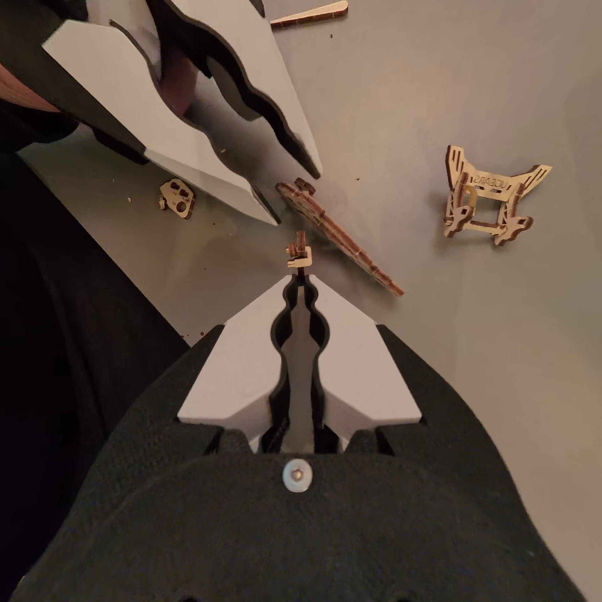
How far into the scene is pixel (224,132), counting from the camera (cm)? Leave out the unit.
18.5

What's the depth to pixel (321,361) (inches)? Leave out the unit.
3.1

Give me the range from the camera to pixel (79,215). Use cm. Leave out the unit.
20.9

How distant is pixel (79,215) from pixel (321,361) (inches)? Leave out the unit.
9.7

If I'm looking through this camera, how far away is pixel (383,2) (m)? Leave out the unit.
0.165

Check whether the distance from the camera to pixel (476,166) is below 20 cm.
Yes

